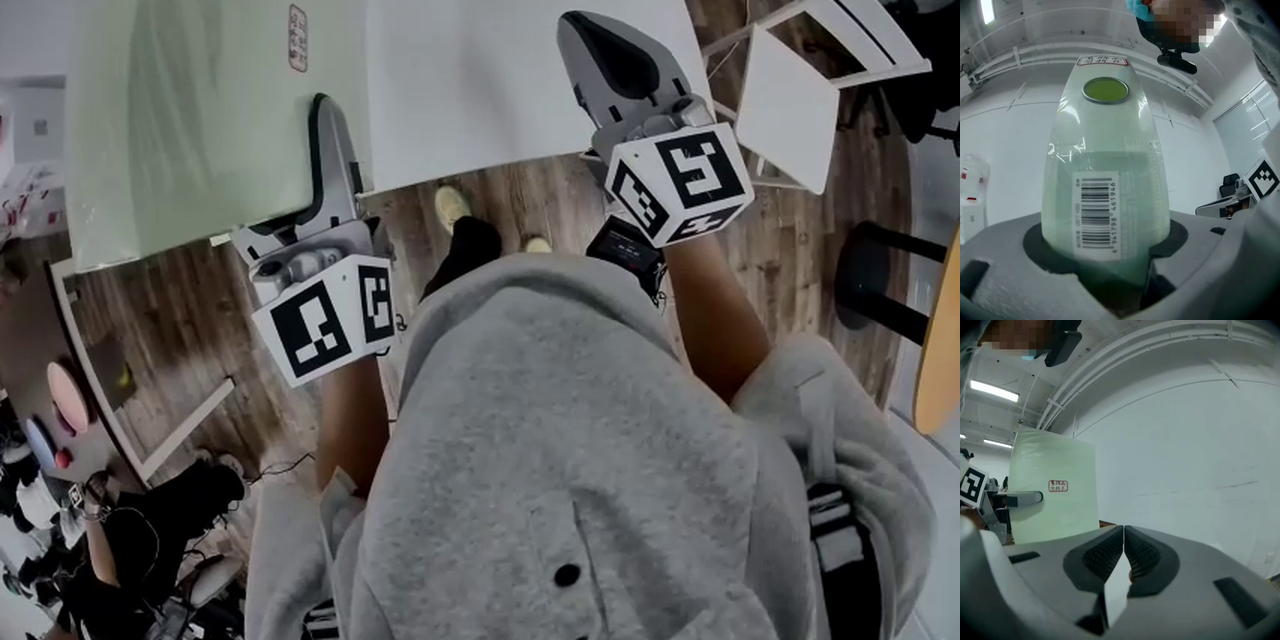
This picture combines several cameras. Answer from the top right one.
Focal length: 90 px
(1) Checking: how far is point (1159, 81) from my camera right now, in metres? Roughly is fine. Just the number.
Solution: 1.34
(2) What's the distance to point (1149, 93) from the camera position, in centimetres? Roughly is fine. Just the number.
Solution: 167
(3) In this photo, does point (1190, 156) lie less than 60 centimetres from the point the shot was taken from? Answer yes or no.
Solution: No.
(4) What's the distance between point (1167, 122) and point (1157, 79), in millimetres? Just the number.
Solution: 781
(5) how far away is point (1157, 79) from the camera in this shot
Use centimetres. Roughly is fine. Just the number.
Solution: 130
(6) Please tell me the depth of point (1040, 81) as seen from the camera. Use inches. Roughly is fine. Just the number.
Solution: 39
